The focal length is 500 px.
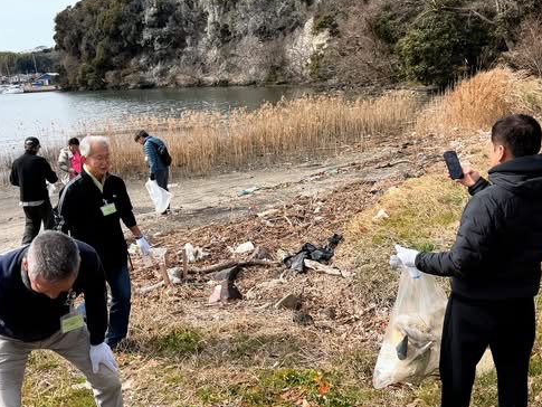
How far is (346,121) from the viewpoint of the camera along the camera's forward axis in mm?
15726

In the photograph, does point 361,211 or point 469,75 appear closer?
point 361,211

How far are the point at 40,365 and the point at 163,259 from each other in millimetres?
2112

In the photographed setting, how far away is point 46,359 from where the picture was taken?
385 cm

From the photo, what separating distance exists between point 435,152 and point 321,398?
944 cm

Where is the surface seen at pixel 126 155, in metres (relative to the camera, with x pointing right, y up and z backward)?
(-3.92, 1.29, -13.57)

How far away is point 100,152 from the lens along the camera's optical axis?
12.1 feet

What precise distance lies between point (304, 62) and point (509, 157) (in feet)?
166

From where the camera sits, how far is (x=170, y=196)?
28.4 feet

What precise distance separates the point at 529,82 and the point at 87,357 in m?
16.3

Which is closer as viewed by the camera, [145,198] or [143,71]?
[145,198]

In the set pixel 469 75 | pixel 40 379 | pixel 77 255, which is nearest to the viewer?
pixel 77 255

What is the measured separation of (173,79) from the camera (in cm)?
6643

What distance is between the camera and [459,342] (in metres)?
2.46

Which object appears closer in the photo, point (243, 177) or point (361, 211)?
point (361, 211)

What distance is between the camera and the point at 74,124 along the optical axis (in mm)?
26179

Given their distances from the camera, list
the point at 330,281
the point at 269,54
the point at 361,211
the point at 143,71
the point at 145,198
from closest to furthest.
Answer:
the point at 330,281 → the point at 361,211 → the point at 145,198 → the point at 269,54 → the point at 143,71

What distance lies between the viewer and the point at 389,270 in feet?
15.3

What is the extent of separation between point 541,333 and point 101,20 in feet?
253

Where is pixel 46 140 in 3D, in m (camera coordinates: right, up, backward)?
(-8.29, 2.33, -18.37)

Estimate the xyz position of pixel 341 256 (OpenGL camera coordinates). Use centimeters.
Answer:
(78, -59, -552)

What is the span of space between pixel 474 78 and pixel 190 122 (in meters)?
8.10

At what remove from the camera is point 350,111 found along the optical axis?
16005 mm
